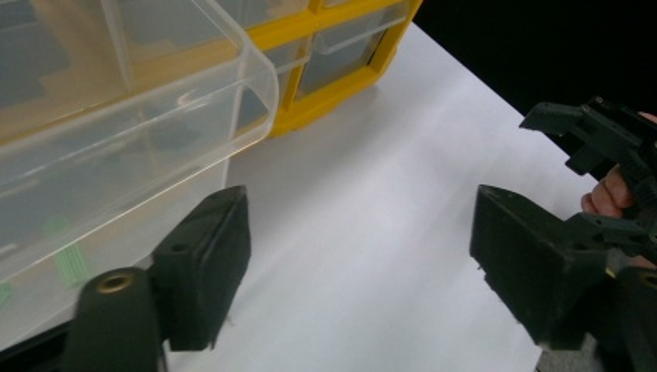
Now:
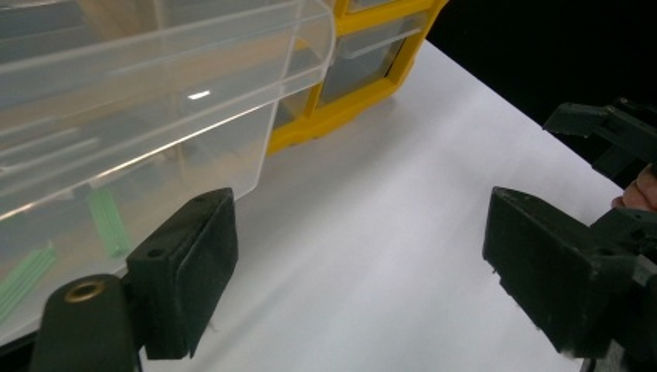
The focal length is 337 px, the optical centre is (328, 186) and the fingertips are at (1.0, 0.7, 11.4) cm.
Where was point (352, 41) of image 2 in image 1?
[329, 35]
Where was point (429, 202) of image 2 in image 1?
[408, 194]
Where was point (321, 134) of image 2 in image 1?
[300, 125]
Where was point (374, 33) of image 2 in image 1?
[353, 25]
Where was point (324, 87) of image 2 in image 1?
[303, 77]
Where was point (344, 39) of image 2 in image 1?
[321, 34]
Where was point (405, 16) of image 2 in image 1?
[387, 6]
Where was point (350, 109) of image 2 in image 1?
[331, 99]
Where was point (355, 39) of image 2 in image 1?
[333, 33]
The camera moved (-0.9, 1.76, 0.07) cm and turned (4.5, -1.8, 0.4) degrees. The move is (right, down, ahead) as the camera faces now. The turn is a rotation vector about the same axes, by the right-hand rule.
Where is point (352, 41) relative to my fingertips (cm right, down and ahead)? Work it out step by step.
Match in image 1: (329, 35)
Lens distortion: small
Corrected for the turn = (329, 35) rotated by (-4.5, 1.8, -0.4) degrees = (338, 66)
Parallax in y = 66 − 41 = 25 px
Pixels from centre = 66 − 186 = -120 px
Depth = (focal length × move down − pixels from centre × move ahead) / parallax = (337 × 1.76 − (-120) × 0.07) / 25 = (593.12 − (-8.4)) / 25 = 601.52 / 25 = 24.1 cm
Right of the camera = (x − centre x) × depth / focal length = (352 − 328) × 24.1 / 337 = 1.7 cm
Down from the camera = (y − centre y) × depth / focal length = (41 − 186) × 24.1 / 337 = -10.4 cm
From the fingertips = (right, down, depth) − fingertips = (1.7, -10.4, 24.1) − (1.0, 0.7, 11.4) = (0.7, -11.1, 12.7) cm
Between the fingers? no
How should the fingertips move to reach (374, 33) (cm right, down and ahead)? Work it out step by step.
Match in image 1: (353, 25)
Lens distortion: small
Corrected for the turn = (353, 25) rotated by (-4.5, 1.8, -0.4) degrees = (362, 56)
Parallax in y = 56 − 33 = 23 px
Pixels from centre = 56 − 186 = -130 px
Depth = (focal length × move down − pixels from centre × move ahead) / parallax = (337 × 1.76 − (-130) × 0.07) / 23 = (593.12 − (-9.1)) / 23 = 602.22 / 23 = 26.2 cm
Right of the camera = (x − centre x) × depth / focal length = (374 − 328) × 26.2 / 337 = 3.6 cm
Down from the camera = (y − centre y) × depth / focal length = (33 − 186) × 26.2 / 337 = -11.9 cm
From the fingertips = (right, down, depth) − fingertips = (3.6, -11.9, 26.2) − (1.0, 0.7, 11.4) = (2.6, -12.6, 14.8) cm
Between the fingers? no
